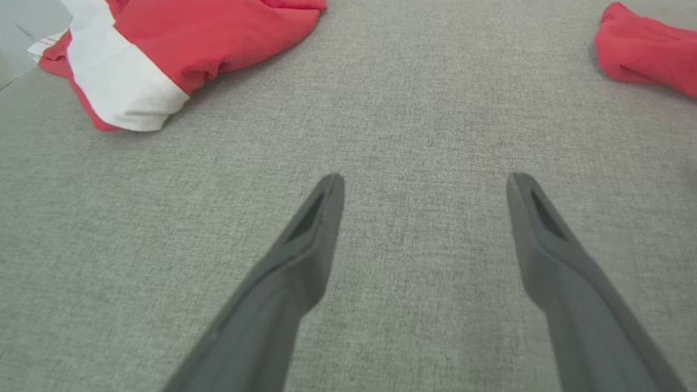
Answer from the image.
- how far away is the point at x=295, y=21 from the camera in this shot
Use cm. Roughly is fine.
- 28 cm.
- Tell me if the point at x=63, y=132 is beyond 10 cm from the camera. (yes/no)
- Yes.
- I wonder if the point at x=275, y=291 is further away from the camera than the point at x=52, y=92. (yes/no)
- No.
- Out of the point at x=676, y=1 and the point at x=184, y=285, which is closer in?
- The point at x=184, y=285.
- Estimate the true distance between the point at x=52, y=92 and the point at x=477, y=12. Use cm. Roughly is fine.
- 31 cm.
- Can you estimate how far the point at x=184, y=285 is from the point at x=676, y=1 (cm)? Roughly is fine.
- 42 cm.
